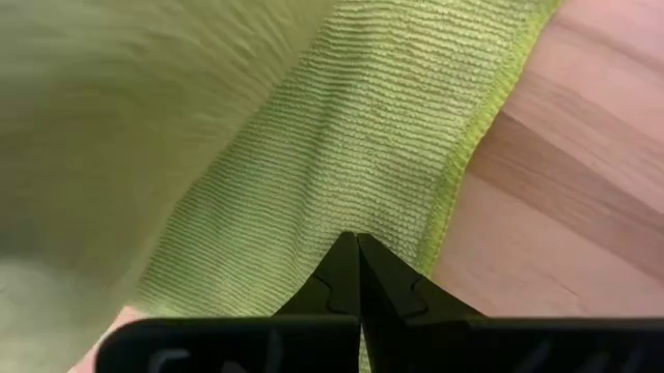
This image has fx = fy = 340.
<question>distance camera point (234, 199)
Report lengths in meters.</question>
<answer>About 0.125 meters from the camera.</answer>
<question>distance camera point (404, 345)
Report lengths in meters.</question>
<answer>About 0.060 meters from the camera.</answer>
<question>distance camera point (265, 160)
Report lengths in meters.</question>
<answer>About 0.119 meters from the camera.</answer>
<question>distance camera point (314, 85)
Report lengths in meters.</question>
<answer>About 0.110 meters from the camera.</answer>
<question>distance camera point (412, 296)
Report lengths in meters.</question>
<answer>About 0.065 meters from the camera.</answer>
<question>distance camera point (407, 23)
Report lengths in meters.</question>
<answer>About 0.100 meters from the camera.</answer>
